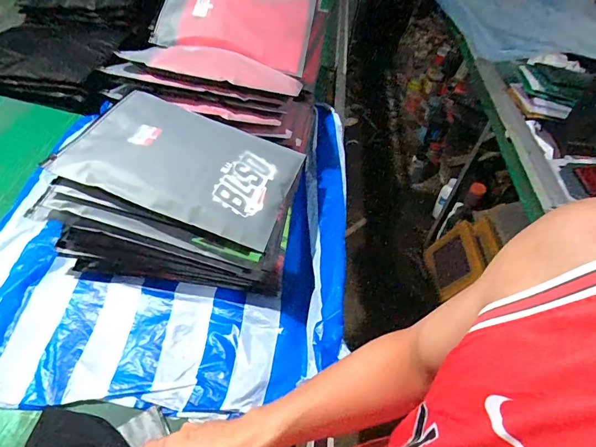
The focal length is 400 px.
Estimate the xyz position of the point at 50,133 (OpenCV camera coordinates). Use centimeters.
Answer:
(-56.3, -20.6, 90.8)

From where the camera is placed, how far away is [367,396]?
427 millimetres

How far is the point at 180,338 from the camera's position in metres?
0.628

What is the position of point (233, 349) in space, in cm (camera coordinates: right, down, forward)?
(-10.2, 19.7, 62.5)

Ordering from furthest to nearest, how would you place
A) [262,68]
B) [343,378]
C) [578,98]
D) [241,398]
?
[578,98], [262,68], [241,398], [343,378]

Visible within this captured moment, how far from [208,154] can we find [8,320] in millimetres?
397

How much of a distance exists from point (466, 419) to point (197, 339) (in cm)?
45.4

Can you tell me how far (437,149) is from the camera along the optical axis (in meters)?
2.419

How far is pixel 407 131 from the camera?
2487 mm

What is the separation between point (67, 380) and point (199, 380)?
0.601 feet

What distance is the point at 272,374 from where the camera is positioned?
1.996 feet

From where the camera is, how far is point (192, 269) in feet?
2.111

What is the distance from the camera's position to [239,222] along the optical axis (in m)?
0.599

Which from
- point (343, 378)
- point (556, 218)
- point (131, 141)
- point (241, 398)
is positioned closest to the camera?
point (556, 218)

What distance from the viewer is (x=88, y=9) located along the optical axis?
1054mm

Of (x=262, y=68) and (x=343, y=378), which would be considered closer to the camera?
(x=343, y=378)

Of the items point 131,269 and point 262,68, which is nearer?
point 131,269

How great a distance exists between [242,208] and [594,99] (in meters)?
1.127

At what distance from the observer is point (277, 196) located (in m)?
0.646

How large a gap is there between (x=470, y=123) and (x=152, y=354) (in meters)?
2.175

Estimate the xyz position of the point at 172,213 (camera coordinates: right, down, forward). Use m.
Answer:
(-0.182, -0.014, 0.581)

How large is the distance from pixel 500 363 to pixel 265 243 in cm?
40.0

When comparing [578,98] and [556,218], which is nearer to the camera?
[556,218]
